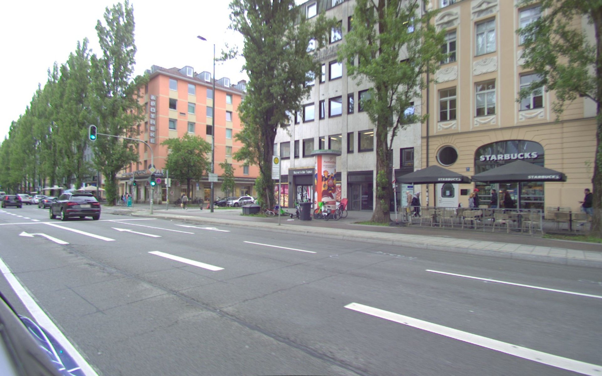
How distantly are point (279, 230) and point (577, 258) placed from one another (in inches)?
380

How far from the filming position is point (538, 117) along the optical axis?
60.2 feet

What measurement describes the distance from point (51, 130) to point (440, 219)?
8130cm

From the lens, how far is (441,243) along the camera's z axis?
928 cm

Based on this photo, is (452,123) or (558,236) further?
(452,123)

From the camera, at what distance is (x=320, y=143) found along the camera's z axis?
95.6 ft

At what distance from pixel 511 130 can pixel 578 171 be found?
3.98 meters

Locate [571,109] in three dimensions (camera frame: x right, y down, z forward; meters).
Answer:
(15.23, -4.17, 17.32)

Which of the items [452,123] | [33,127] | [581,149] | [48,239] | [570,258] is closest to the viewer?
[570,258]

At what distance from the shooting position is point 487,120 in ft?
65.8

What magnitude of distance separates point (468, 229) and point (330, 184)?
8.22 metres

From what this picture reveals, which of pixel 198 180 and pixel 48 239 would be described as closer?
pixel 48 239

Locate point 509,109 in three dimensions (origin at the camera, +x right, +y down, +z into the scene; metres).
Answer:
(13.13, -4.67, 19.30)

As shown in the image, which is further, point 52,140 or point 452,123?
point 52,140

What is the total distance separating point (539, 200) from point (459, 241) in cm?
1277

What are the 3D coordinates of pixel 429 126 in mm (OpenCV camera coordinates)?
(9583, -4233, 22462)

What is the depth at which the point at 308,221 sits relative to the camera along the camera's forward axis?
17.9m

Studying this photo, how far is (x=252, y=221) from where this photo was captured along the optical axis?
17699mm

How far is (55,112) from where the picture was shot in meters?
57.4

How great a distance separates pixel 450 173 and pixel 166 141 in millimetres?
35073

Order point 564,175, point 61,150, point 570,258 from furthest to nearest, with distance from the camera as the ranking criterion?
point 61,150 → point 564,175 → point 570,258

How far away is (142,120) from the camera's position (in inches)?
1654

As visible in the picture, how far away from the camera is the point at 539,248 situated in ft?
27.7
